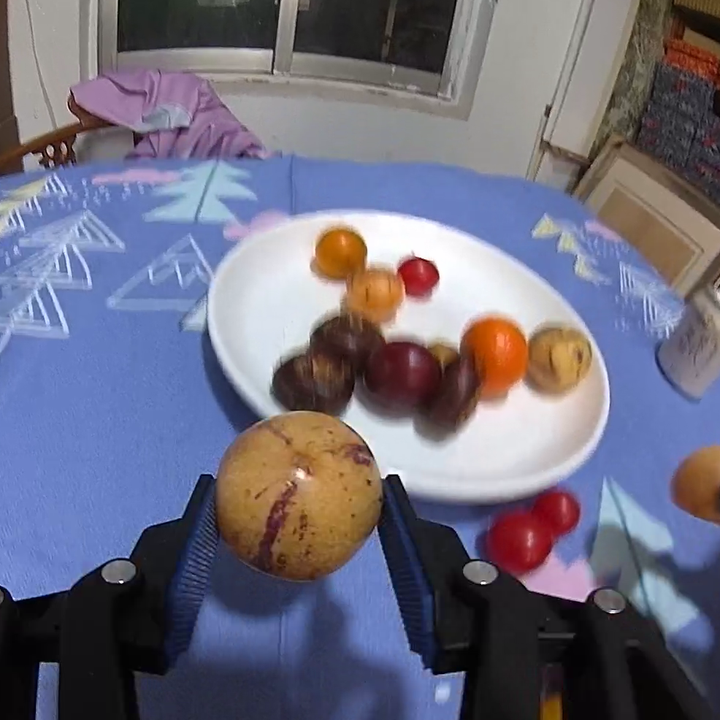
Q: From the middle of the image, which direction, left or right, should a sideways sweep go so that it meets the white oval plate located at column 517, row 447 on its way to the border?
A: right
Q: In photo terms, if a rope tied to the purple cloth located at column 180, row 115 is pulled leftwards, does the purple cloth located at column 180, row 115 move away from the centre or toward the centre?
A: away from the centre
